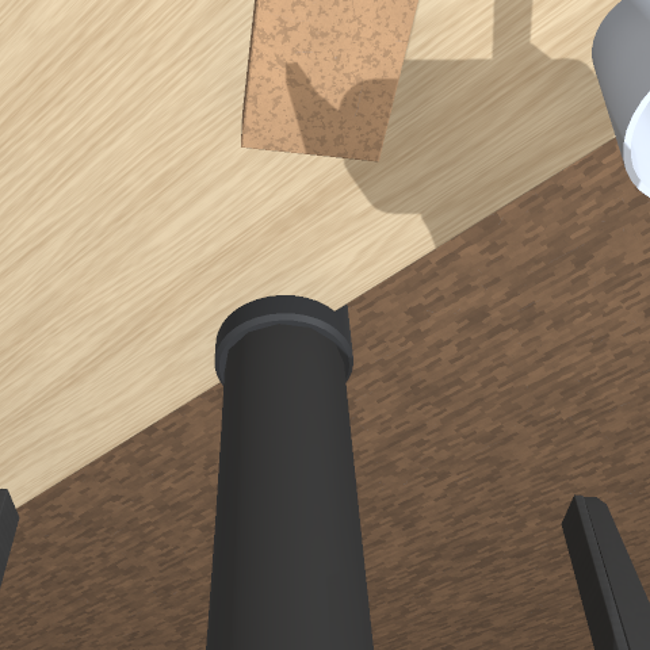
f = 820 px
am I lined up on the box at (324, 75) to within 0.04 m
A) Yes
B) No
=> B) No
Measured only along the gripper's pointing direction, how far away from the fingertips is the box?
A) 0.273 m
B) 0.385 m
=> A) 0.273 m
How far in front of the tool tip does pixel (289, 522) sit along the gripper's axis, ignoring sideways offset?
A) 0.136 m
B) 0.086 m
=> A) 0.136 m
